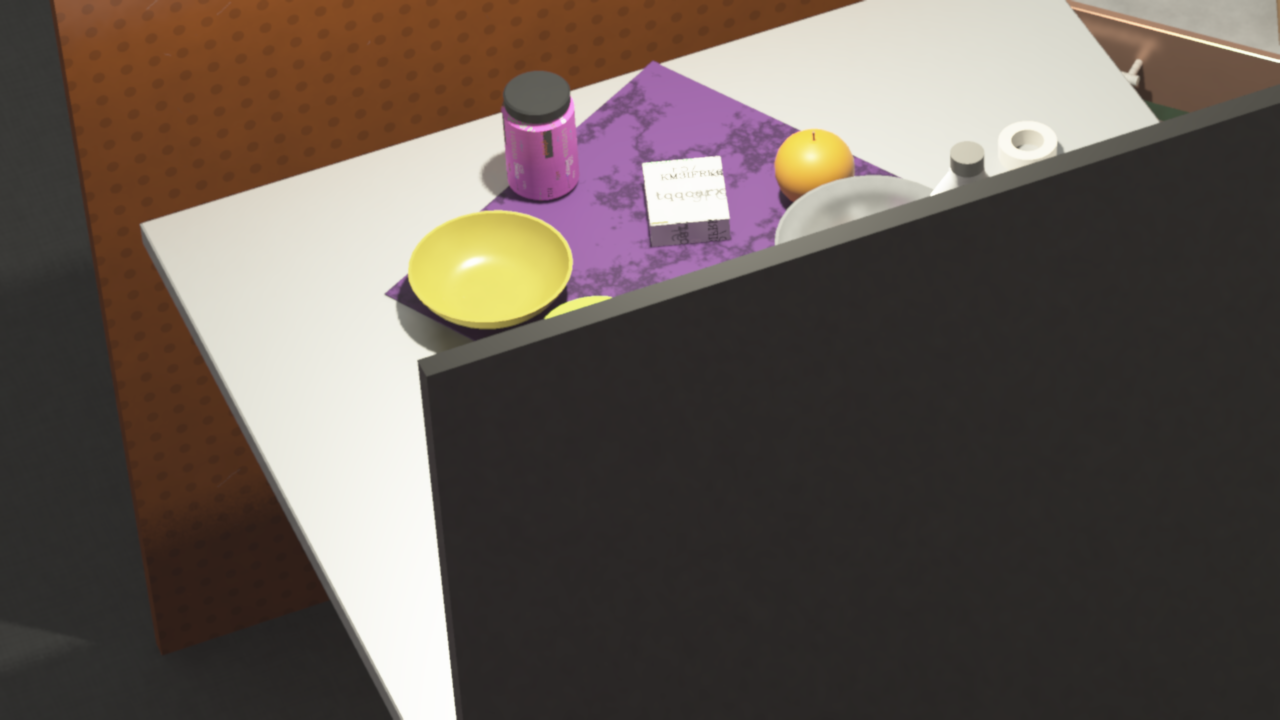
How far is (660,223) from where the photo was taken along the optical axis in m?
4.73

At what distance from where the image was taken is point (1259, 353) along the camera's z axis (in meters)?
4.13

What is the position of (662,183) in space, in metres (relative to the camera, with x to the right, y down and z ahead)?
(0.021, -0.168, 4.767)

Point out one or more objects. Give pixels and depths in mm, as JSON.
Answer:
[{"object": "bowl", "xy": [490, 268], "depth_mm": 4728}]

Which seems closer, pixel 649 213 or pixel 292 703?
pixel 649 213

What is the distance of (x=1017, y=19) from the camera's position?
496.5cm

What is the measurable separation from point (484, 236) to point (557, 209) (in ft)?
0.30

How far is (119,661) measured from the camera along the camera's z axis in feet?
17.89

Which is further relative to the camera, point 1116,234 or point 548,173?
point 548,173

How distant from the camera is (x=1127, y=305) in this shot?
4025 mm

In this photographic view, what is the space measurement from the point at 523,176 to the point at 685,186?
15.5 centimetres

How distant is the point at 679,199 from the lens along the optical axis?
4750 millimetres

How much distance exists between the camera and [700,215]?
4.73 meters

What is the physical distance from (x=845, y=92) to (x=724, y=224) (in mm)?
244

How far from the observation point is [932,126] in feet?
15.93

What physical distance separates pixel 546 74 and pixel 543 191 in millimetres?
113

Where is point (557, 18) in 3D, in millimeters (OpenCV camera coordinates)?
(-84, -347, 5092)

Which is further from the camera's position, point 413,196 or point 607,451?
point 413,196
